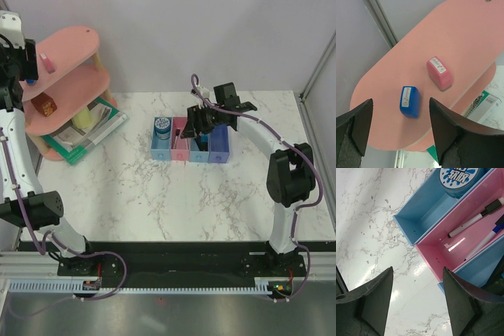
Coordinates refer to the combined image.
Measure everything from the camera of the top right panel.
Give me the side offset to the metal frame post at <380, 21>, measured from the fingertips. A rough figure will do. Say it as you would aloud.

Left: sixty-six millimetres.

Is the gripper pointing at the blue eraser at <410, 102> tightly enough, meaning within 20 millimetres?

No.

If we only count the gripper's forward direction, how far is the pink eraser at <440, 73> from the fingertips? A rough figure will do. Say it as you would aloud.

Fifty-five millimetres.

Compute the distance along the gripper's forward axis from the finger tips to the blue eraser at <410, 102>. A rough figure will do. Say it as you would aloud.

Twenty-two millimetres.

Is the pink eraser at <440, 73> further left than the gripper is?

No.

How much more must the gripper move forward for its fingers to be level with the metal frame post at <380, 21>? A rough figure will do. Say it as you would aloud.

Three hundred fifty millimetres.

